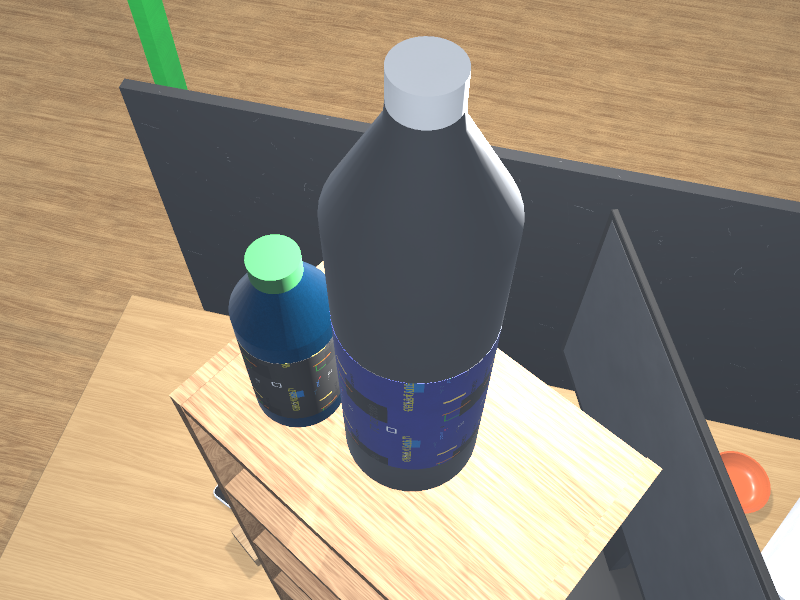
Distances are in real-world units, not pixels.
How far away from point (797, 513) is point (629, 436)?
0.362 m

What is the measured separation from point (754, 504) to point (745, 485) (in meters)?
0.033

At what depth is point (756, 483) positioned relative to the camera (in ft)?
3.961

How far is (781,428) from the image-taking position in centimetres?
160.3

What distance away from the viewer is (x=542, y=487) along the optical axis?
0.518 metres

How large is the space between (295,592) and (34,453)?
1319mm

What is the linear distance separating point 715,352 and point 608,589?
51.8 cm

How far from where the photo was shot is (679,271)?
1.273 meters

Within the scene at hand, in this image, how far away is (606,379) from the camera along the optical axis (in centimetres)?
100.0

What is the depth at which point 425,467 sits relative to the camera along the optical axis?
18.95 inches

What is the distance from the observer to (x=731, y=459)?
48.16 inches

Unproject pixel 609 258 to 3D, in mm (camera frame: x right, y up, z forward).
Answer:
(241, 48, 928)

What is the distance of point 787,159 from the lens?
2552 mm

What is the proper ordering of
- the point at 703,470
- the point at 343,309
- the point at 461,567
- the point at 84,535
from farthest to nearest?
1. the point at 84,535
2. the point at 703,470
3. the point at 461,567
4. the point at 343,309

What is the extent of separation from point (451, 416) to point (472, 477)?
0.109m

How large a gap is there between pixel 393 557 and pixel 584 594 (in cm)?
72.2

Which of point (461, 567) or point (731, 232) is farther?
point (731, 232)

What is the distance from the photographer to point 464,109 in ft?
0.934

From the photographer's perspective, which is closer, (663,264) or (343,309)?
(343,309)

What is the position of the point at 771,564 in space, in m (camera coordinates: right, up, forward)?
(0.475, -0.338, 1.032)

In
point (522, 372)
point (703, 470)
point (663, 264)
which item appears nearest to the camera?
point (522, 372)

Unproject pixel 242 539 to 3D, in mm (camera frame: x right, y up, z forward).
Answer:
(-222, -337, 1134)

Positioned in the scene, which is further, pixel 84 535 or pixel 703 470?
pixel 84 535
